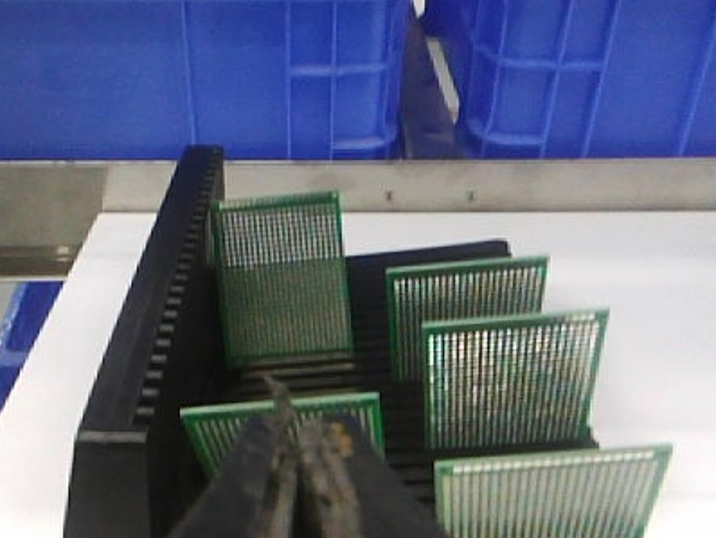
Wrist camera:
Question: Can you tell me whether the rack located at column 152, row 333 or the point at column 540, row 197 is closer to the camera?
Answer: the rack located at column 152, row 333

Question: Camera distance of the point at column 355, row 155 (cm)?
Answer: 60.9 cm

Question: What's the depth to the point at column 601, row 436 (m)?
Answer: 0.407 m

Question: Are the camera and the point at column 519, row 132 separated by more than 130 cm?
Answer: no

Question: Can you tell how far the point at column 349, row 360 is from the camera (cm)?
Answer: 40.8 cm

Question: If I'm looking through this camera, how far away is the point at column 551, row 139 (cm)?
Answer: 61.4 cm

